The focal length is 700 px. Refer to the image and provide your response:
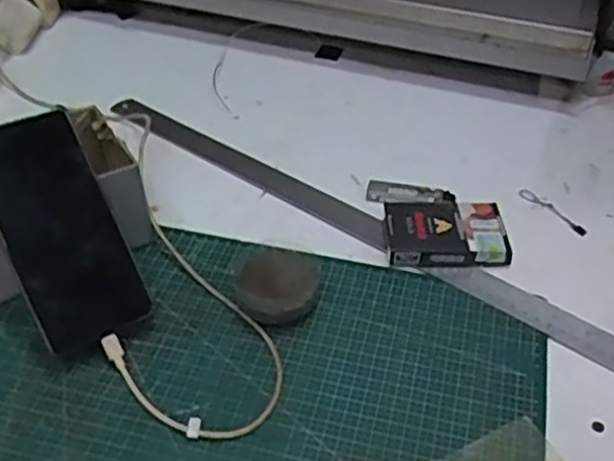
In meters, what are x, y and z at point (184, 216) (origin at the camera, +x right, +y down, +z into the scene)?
(-0.108, -0.012, 0.627)

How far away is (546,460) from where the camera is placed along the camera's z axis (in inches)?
17.27

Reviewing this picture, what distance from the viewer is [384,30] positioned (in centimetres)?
79.6

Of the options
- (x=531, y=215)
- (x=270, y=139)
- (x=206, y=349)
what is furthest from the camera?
(x=270, y=139)

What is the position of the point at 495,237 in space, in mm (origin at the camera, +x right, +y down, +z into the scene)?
(153, 5, 566)

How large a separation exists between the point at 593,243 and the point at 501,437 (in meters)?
0.221

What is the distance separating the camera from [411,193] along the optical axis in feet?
2.056

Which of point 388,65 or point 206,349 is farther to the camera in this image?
point 388,65

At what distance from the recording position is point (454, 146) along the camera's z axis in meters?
0.673

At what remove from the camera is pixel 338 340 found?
51.6 cm

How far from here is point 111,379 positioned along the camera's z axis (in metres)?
0.490

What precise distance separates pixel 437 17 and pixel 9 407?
555 millimetres

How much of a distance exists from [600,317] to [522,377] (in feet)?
0.292

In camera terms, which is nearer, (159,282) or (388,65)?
(159,282)

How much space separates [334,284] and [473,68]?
1.157 ft

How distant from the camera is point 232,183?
65.1 centimetres

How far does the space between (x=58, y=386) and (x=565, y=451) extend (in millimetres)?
340

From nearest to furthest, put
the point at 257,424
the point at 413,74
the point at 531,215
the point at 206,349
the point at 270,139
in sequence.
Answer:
the point at 257,424, the point at 206,349, the point at 531,215, the point at 270,139, the point at 413,74

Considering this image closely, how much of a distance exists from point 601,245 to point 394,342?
210 mm

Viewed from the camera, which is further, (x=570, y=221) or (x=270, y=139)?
(x=270, y=139)

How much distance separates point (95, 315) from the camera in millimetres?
501

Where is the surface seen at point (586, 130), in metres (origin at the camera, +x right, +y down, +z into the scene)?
(0.290, -0.103, 0.720)

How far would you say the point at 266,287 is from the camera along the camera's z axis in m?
0.499
